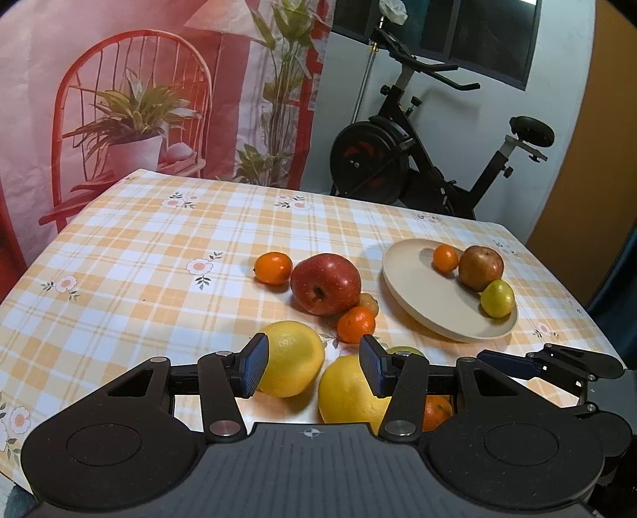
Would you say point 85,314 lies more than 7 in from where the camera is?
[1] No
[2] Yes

2

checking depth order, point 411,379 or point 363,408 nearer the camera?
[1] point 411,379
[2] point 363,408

1

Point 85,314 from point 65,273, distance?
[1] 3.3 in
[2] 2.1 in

1

